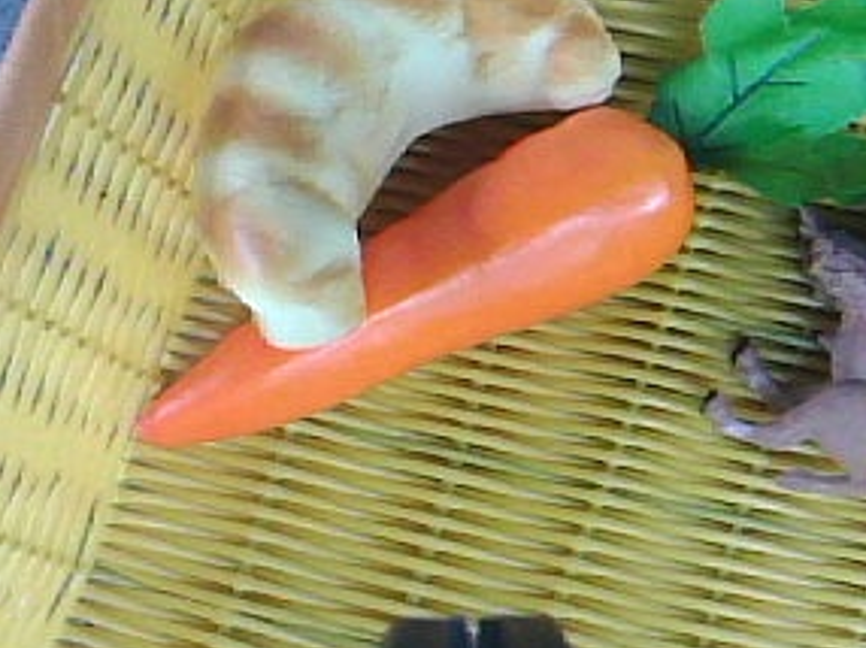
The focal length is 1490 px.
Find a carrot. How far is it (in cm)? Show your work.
Position in the image: (585, 204)
Endpoints: (141, 418), (683, 161)
Span in the image = √((683 - 141)² + (418 - 161)²) = 600 px
Physical span ≈ 14.0 cm
Distance from the camera = focal length · physical span / span in the image = 1490 · 14.0 / 600 = 34.8 cm
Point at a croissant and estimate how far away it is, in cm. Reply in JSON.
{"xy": [404, 49], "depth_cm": 34.1}
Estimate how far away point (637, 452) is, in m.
0.360
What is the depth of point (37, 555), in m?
0.335
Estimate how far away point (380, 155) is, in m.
0.341
